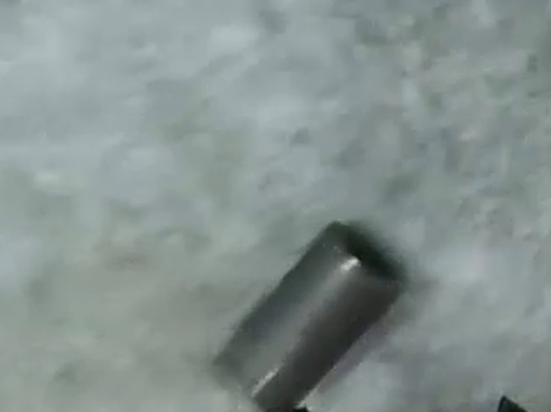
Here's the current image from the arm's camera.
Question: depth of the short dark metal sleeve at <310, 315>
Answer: About 0.149 m

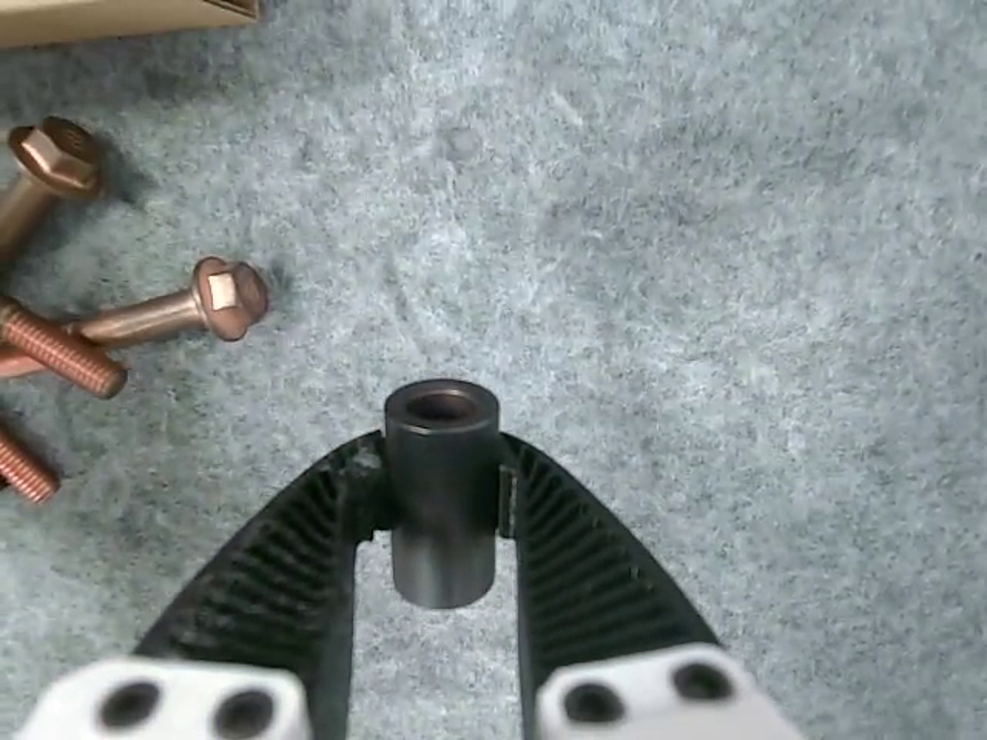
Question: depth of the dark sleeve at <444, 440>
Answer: About 0.115 m

